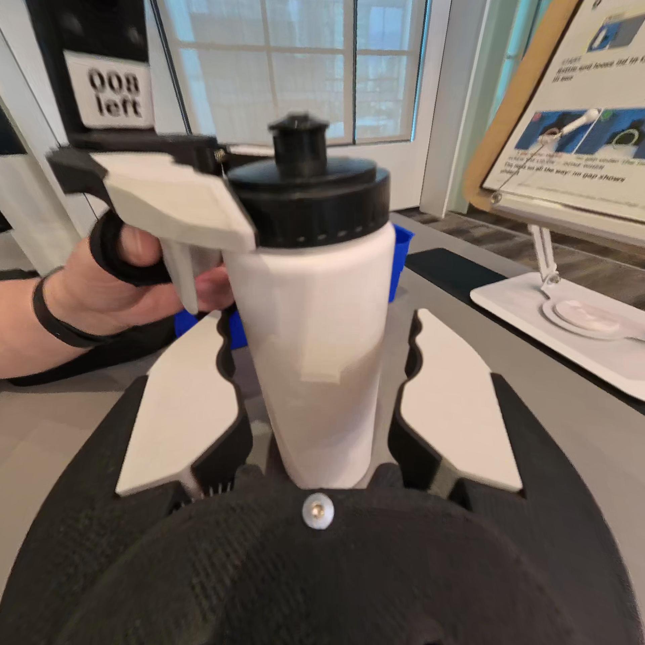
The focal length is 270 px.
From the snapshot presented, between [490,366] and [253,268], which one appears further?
[490,366]

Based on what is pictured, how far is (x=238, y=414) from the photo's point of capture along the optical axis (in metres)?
0.073

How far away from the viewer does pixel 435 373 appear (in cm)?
8.7

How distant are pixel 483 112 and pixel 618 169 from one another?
3527mm

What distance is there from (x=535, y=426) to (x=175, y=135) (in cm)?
20.8

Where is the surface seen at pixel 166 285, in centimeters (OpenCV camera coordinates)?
(-10.4, -2.5, 18.1)

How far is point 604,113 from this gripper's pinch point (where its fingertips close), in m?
0.326

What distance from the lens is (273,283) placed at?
9.2cm

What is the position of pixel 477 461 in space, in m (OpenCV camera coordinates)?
(0.036, 0.032, 0.063)

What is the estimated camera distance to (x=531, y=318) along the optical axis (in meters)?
0.347

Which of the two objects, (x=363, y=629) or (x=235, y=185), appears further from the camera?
(x=235, y=185)

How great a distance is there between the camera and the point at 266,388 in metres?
0.136

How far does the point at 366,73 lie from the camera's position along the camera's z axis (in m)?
2.549

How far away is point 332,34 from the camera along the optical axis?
2.302 m

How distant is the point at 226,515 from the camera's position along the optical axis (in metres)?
0.050

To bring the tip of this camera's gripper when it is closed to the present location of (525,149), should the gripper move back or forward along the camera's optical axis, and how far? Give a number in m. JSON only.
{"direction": "forward", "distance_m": 0.151}

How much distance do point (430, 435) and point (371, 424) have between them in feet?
0.339

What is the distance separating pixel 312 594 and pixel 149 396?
6.5cm

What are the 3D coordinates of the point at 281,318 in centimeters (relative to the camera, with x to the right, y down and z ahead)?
(-1.5, -0.1, 10.0)

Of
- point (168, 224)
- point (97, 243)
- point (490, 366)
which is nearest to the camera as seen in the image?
point (168, 224)

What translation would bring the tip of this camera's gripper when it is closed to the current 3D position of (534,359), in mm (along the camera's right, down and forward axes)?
(233, 47, 150)

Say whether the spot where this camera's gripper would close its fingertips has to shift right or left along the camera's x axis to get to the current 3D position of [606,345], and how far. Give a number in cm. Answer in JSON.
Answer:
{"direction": "right", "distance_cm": 31.8}

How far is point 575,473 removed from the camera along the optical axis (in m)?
0.060

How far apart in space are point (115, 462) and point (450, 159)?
3.591m

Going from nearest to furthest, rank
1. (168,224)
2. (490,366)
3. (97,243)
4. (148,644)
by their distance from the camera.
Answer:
(148,644) < (168,224) < (97,243) < (490,366)

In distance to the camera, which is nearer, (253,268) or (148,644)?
(148,644)

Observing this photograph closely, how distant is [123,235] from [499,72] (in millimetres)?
3810
